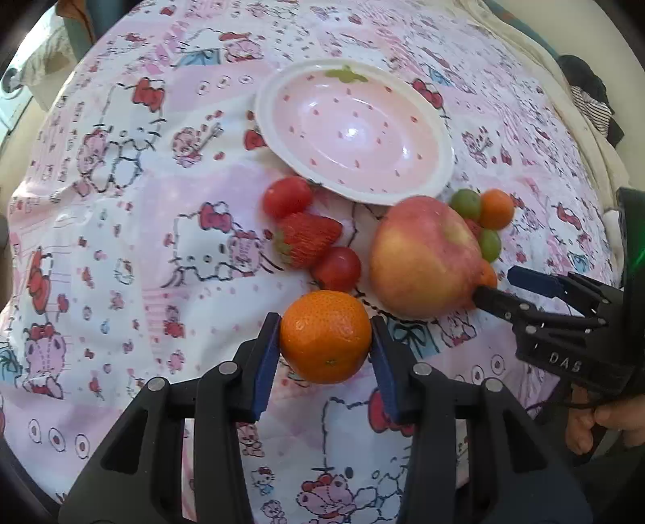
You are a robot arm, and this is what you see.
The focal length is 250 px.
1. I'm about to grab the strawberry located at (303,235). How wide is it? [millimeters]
36
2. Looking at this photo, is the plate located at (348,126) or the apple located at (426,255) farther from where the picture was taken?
plate
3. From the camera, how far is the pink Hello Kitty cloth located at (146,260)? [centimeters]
13.4
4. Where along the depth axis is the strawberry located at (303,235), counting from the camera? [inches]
5.7
